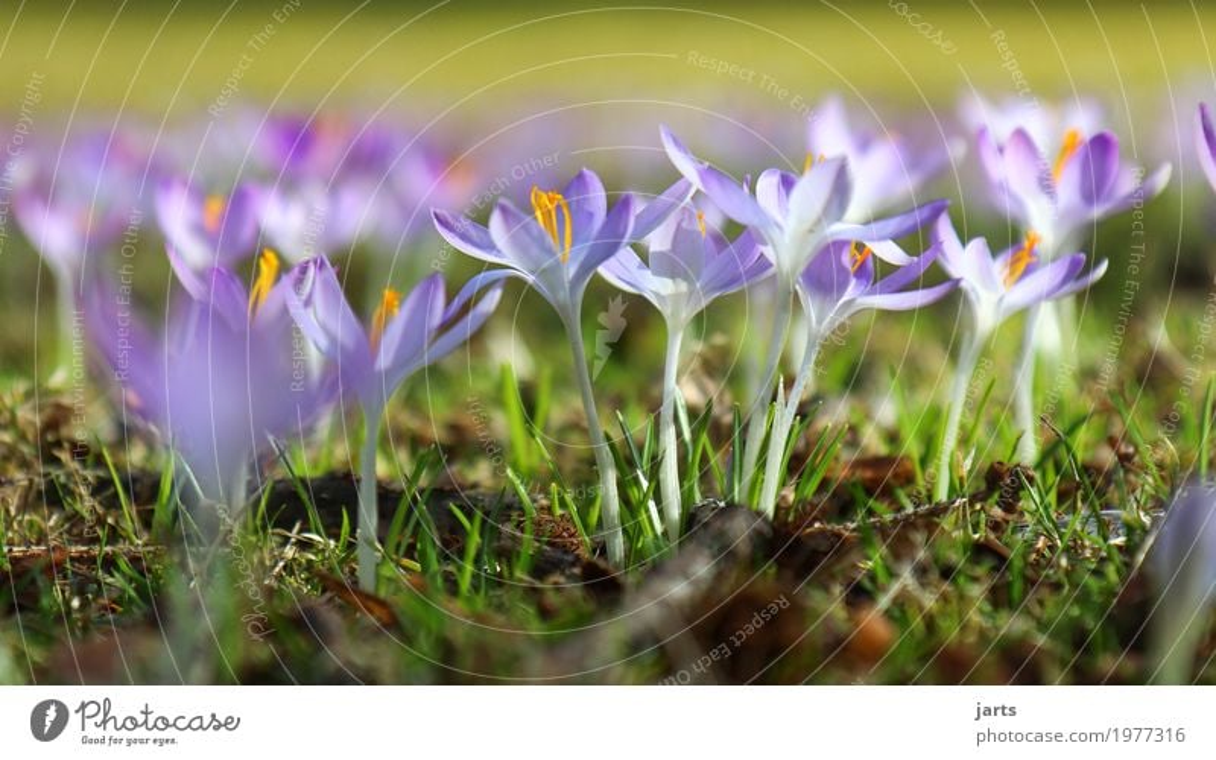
**Question:** How far would I have to move to get from the white flower stem at (598, 446) to the purple petal at (891, 224) in a straight line? (in cm) Digits only.
**Answer:** 9.6

**Question:** Tell me the distance from the viewpoint to the yellow stamen at (554, 219). (in cm) Digits only.
**Answer:** 52.9

**Question:** How far off is the purple crocus flower at (566, 275) from whoever took this picture? (in cm) Digits only.
**Answer:** 53.3

